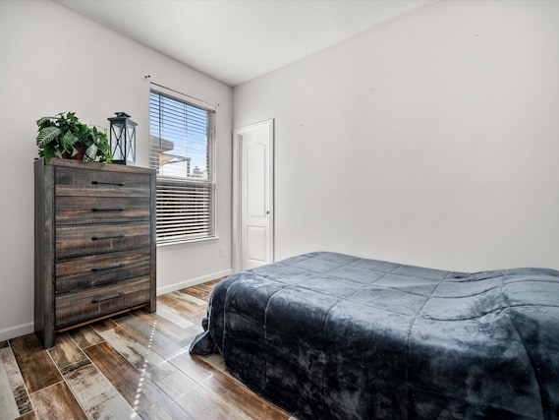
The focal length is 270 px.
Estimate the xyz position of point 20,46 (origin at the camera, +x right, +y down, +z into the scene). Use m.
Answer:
(-2.00, -1.25, 2.01)

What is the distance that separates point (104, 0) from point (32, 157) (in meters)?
1.41

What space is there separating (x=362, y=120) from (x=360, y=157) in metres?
0.37

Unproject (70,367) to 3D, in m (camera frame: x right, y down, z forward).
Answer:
(-1.27, 0.96, 1.60)

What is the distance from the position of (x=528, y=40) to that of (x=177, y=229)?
351cm

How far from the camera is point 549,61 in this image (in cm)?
183

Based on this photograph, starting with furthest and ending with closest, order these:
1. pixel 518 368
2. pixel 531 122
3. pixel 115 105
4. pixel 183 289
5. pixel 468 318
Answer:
pixel 183 289
pixel 115 105
pixel 531 122
pixel 468 318
pixel 518 368

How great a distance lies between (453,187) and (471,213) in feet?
0.80

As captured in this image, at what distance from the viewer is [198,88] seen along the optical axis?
3.32m

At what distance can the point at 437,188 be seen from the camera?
7.43ft

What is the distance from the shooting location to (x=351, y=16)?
7.88 ft

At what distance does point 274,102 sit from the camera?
3.34 m

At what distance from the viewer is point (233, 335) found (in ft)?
5.12

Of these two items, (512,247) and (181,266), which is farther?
(181,266)

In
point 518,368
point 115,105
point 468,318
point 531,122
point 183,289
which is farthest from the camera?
point 183,289

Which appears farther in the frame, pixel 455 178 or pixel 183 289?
pixel 183 289

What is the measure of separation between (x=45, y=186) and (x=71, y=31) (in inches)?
57.7

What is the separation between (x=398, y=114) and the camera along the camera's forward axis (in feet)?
8.01

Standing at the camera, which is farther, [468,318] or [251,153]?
[251,153]

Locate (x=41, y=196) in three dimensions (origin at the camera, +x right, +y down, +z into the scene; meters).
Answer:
(-1.69, -0.10, 1.86)

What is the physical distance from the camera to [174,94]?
3.07 meters

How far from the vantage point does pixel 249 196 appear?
11.9ft

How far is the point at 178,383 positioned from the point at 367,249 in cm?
192
